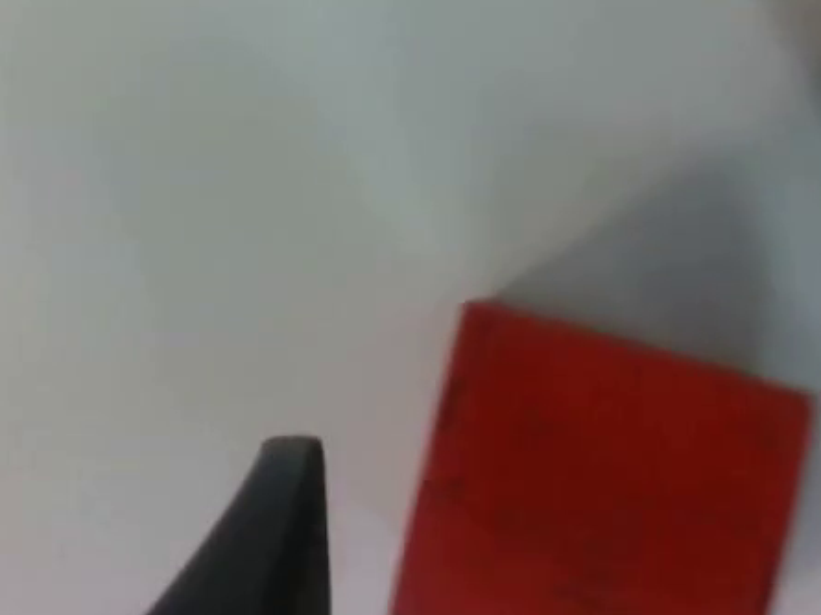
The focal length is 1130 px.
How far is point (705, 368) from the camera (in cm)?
15.8
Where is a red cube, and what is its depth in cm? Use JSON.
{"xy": [611, 484], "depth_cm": 15.7}
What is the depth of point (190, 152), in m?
0.23
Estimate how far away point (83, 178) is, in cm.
23.0
